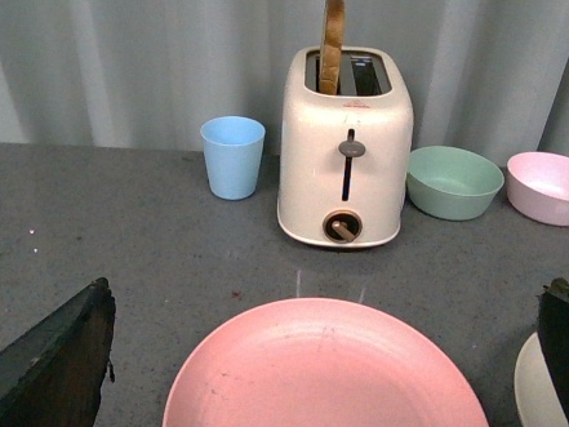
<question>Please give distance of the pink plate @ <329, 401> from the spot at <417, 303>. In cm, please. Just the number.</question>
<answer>14.9</answer>
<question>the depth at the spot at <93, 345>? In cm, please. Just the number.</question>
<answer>8.9</answer>
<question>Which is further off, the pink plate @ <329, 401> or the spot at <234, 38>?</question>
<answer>spot at <234, 38></answer>
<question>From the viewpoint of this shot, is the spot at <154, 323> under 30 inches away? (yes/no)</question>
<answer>yes</answer>
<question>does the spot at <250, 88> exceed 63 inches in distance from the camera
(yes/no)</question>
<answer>no</answer>
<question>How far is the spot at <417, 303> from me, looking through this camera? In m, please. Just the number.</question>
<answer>0.511</answer>
